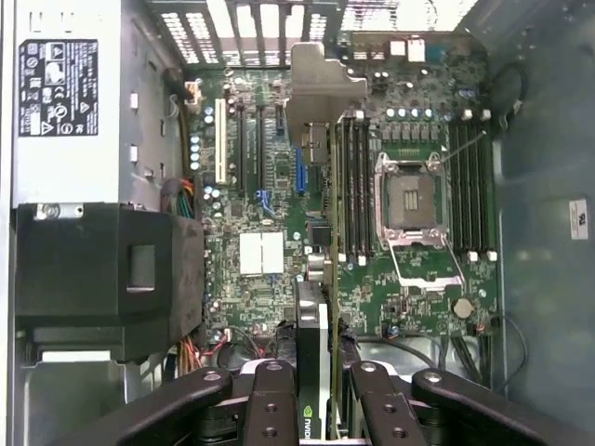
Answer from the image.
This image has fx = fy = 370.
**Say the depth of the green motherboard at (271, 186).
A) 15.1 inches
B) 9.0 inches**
A

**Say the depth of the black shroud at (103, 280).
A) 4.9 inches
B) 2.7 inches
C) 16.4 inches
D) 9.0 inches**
D

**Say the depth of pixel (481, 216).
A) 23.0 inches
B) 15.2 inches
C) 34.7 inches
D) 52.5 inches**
B

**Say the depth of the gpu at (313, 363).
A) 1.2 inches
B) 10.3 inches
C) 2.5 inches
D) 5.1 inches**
D

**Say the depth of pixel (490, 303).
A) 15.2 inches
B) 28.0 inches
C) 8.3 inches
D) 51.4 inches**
A

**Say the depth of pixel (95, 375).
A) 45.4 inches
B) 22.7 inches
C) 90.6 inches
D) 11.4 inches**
D

